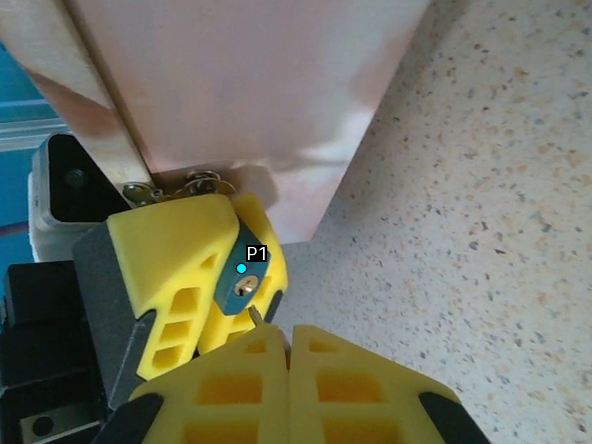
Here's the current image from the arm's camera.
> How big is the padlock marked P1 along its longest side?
1.0 inches
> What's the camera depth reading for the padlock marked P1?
4.7 inches
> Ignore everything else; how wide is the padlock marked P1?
0.5 inches
